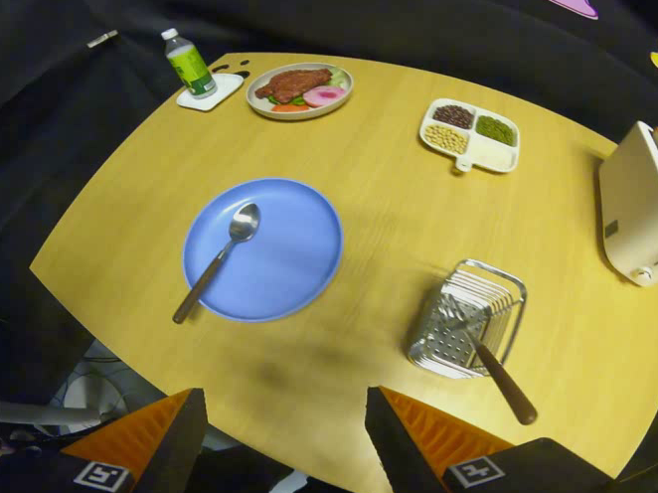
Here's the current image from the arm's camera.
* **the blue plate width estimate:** 19.9 cm
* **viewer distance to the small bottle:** 48.4 cm
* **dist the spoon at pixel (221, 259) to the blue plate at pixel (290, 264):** 8.4 cm
